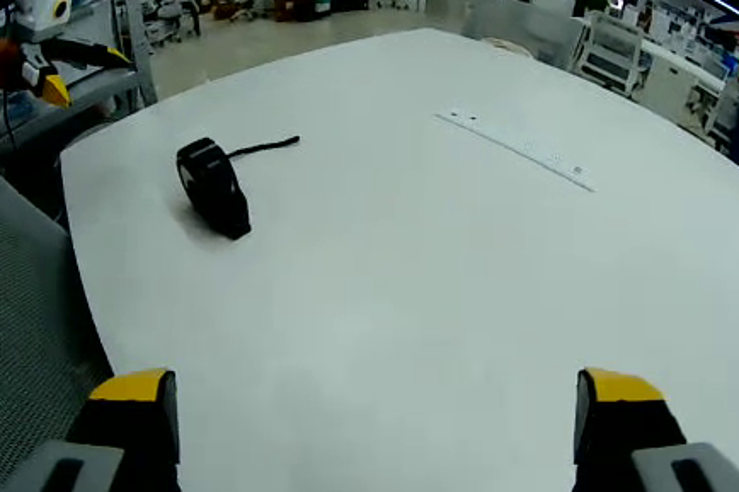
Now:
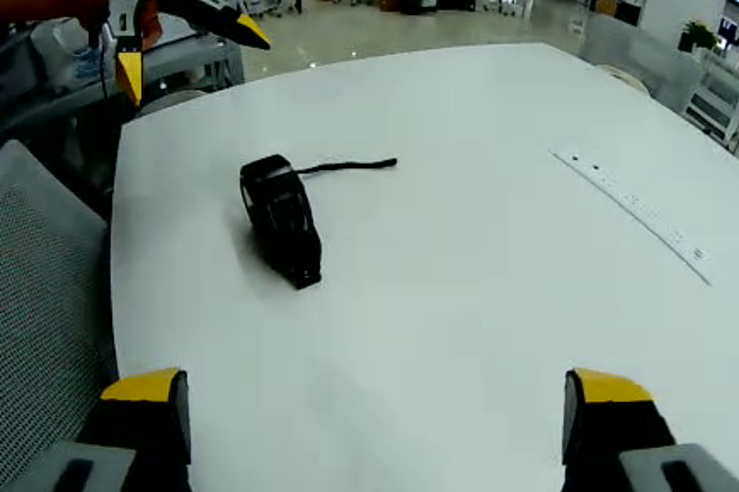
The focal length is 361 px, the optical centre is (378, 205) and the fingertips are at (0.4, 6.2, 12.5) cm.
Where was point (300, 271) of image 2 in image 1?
[233, 225]
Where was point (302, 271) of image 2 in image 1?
[234, 225]
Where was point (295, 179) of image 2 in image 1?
[221, 153]
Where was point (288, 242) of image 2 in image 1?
[221, 200]
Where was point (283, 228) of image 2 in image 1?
[215, 193]
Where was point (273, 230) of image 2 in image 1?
[208, 191]
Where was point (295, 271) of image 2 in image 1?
[228, 226]
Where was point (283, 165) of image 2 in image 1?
[211, 143]
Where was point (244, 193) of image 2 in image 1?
[181, 171]
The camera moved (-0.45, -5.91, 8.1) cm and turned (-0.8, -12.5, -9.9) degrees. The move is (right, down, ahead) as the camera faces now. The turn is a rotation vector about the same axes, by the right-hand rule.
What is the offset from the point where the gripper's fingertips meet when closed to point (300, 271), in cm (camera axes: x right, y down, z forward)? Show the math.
Same point in image 1: (233, 225)
Lens distortion: small
Without the rotation = (233, 225) rotated by (0.8, 12.5, 9.9) degrees = (317, 202)
Parallax in y = 202 - 271 = -69 px
Pixels from centre = 202 - 205 = -3 px
Depth = (focal length * move down - pixels from centre * move ahead) / parallax = (361 * (-5.91) - (-3) * 8.1) / (-69) = (-2133.51 - (-24.3)) / (-69) = -2109.21 / (-69) = 30.6 cm
Right of the camera: about -6.8 cm
Down from the camera: about 5.8 cm
From the fingertips = (right, down, depth) - fingertips = (-6.8, 5.8, 30.6) - (0.4, 6.2, 12.5) = (-7.2, -0.4, 18.1) cm
Between the fingers? no
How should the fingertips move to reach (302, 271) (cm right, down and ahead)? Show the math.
Same point in image 1: (234, 225)
Lens distortion: small
Without the rotation = (234, 225) rotated by (0.8, 12.5, 9.9) degrees = (318, 202)
Parallax in y = 202 - 271 = -69 px
Pixels from centre = 202 - 205 = -3 px
Depth = (focal length * move down - pixels from centre * move ahead) / parallax = (361 * (-5.91) - (-3) * 8.1) / (-69) = (-2133.51 - (-24.3)) / (-69) = -2109.21 / (-69) = 30.6 cm
Right of the camera: about -6.7 cm
Down from the camera: about 5.8 cm
From the fingertips = (right, down, depth) - fingertips = (-6.7, 5.8, 30.6) - (0.4, 6.2, 12.5) = (-7.1, -0.4, 18.1) cm
Between the fingers? no
